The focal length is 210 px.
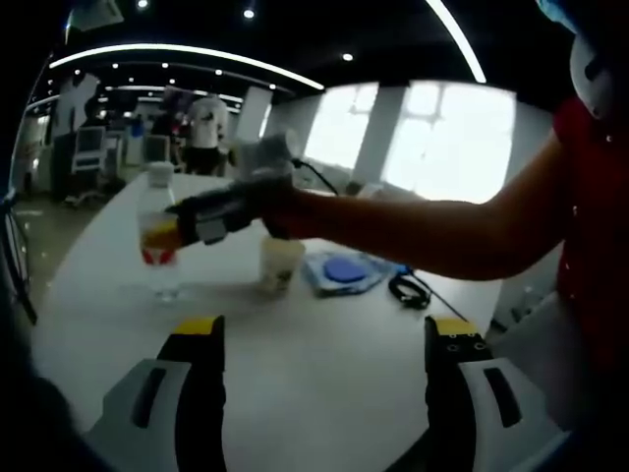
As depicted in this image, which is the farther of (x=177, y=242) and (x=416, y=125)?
(x=416, y=125)

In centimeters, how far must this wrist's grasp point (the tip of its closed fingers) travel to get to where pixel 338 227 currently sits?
12.2

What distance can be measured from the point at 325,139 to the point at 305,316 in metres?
4.34

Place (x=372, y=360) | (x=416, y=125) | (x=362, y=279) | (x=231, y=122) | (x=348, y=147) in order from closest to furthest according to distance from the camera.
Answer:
(x=372, y=360), (x=362, y=279), (x=416, y=125), (x=348, y=147), (x=231, y=122)

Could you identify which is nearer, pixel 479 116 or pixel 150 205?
pixel 150 205

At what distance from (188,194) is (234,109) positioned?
577.2cm

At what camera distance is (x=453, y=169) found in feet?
7.07

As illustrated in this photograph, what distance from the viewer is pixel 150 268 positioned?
0.18 metres

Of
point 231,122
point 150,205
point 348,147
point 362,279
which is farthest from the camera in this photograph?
point 231,122

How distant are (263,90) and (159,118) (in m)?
3.60

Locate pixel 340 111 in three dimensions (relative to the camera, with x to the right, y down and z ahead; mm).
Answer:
(367, -2422, 3767)

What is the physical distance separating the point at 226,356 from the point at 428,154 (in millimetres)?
2945

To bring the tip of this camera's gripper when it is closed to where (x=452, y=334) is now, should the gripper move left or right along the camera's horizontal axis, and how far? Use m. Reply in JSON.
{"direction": "right", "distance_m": 0.066}

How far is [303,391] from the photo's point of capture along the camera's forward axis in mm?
168

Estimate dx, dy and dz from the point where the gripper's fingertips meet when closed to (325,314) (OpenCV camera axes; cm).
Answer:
(0.7, 7.8, 17.7)

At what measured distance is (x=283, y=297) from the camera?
0.31 metres

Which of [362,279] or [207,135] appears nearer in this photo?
[362,279]

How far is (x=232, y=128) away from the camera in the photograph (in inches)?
195.04

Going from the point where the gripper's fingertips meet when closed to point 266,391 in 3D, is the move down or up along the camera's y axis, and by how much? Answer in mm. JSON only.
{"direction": "down", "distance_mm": 111}

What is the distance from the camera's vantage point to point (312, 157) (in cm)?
446.4

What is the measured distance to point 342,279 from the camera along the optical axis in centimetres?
39.2

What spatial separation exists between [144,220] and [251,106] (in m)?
5.93

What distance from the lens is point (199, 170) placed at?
2.28 meters

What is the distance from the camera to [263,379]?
0.17 metres

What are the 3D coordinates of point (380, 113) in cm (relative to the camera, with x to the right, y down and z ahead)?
(96.9, -193.9, 298.9)

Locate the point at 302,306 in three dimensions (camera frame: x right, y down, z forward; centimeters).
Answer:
(-3.1, 11.7, 30.5)

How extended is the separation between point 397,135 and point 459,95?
118.5 centimetres
